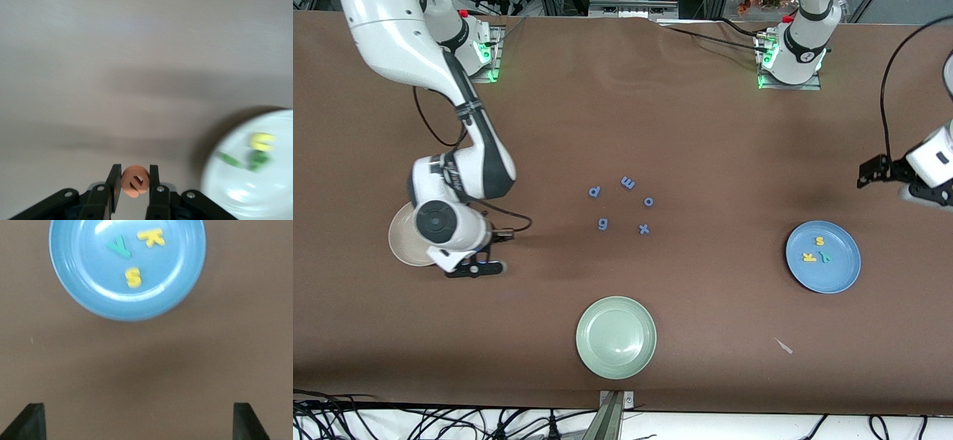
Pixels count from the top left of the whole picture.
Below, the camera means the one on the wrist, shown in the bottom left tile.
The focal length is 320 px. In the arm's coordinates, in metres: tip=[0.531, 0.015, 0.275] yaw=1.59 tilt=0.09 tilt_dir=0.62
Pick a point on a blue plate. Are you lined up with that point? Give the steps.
Blue plate: pixel (174, 286)
Going straight down, the gripper lands at: (142, 305)
Error right in the image: about 0.043 m
Error up in the image: about 0.023 m
Image right, in the arm's axes = (cos(yaw), sin(yaw)) = (cos(1.59), sin(1.59)) = (-0.019, 1.000)
Image up, in the arm's axes = (-sin(yaw), cos(yaw)) = (-1.000, -0.019)
Move = error right * image right + error up * image up = 0.043 * (-0.019, 1.000) + 0.023 * (-1.000, -0.019) = (-0.024, 0.043) m
Goal = tip + move = (0.531, 0.015) + (-0.024, 0.043) = (0.507, 0.058) m
Distance to move = sqrt((-0.024)^2 + 0.043^2) = 0.049 m
Lined up (within 0.02 m)? 0.049 >= 0.02, so no
